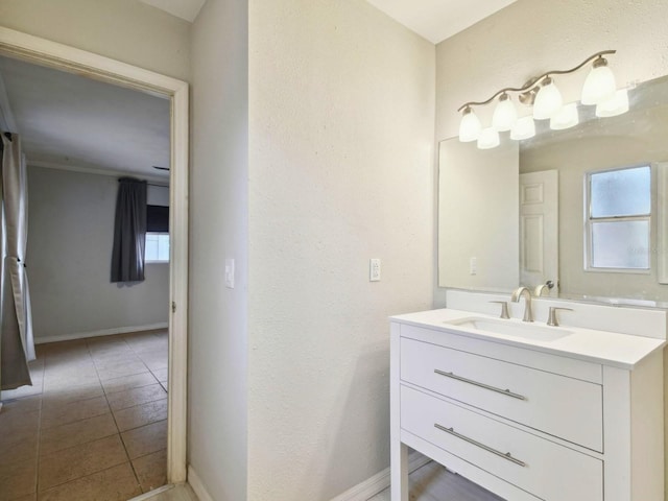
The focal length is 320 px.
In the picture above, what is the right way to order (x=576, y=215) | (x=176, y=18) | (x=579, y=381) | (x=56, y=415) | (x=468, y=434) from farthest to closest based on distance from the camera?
(x=56, y=415)
(x=176, y=18)
(x=576, y=215)
(x=468, y=434)
(x=579, y=381)

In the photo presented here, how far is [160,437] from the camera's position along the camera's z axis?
7.23ft

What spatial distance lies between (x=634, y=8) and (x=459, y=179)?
0.92 m

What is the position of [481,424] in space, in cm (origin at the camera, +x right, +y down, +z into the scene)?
(53, 63, 115)

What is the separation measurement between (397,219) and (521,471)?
1.17 m

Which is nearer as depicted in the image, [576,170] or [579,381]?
[579,381]

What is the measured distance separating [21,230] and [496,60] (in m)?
4.01

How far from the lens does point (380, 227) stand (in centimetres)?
167

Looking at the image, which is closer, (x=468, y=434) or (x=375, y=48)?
(x=468, y=434)

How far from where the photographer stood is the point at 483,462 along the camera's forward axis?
3.75ft

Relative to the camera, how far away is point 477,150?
5.89 ft

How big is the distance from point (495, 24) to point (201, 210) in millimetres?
1812

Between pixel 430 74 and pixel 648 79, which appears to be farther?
pixel 430 74

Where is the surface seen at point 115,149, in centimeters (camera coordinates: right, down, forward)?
(-268, -123, 392)

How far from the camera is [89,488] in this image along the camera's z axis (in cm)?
172

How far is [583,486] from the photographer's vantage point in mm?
929

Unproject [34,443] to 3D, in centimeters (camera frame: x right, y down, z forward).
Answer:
(-201, 130, 216)

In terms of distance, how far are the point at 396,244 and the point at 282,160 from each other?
775mm

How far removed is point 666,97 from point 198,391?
2376 mm

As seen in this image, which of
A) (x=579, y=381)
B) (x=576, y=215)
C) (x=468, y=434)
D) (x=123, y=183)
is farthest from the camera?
(x=123, y=183)

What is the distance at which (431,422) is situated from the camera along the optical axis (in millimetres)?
1307

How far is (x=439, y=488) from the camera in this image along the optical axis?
1.65 metres

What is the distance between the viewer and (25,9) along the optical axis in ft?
4.42
